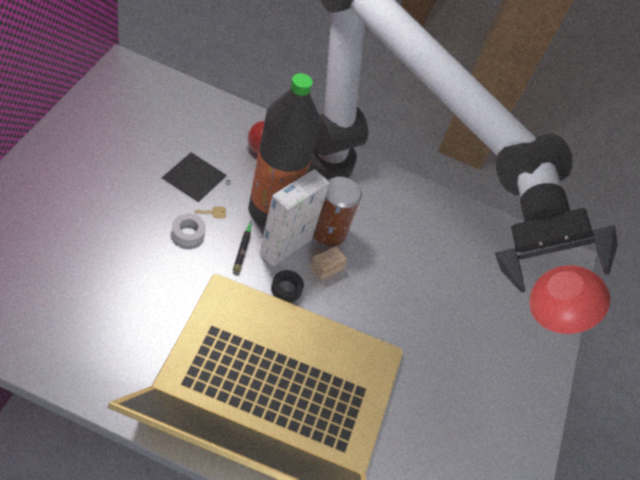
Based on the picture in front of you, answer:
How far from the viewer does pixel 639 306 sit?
7.681 ft

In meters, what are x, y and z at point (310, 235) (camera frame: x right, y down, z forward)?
(-0.017, -0.008, 1.292)

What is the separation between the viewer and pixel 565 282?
93.8 centimetres

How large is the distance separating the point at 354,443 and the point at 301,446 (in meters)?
0.08

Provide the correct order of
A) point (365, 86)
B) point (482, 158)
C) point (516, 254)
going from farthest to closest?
1. point (365, 86)
2. point (482, 158)
3. point (516, 254)

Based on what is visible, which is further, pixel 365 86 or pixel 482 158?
pixel 365 86

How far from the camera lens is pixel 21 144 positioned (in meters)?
1.31

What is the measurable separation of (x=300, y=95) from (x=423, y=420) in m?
0.54

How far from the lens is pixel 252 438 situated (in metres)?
1.00

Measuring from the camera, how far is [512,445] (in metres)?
1.15

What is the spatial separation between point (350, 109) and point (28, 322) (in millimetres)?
639

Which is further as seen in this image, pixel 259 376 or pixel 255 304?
pixel 255 304

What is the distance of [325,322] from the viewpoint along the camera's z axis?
1205 millimetres

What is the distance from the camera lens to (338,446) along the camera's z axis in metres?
1.08

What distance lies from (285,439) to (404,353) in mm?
257

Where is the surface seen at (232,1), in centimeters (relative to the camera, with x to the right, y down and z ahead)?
(-33.8, -92.3, 284.6)

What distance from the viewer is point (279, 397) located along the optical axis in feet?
3.64

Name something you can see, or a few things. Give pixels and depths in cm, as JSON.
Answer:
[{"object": "marker", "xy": [242, 249], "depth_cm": 125.6}]
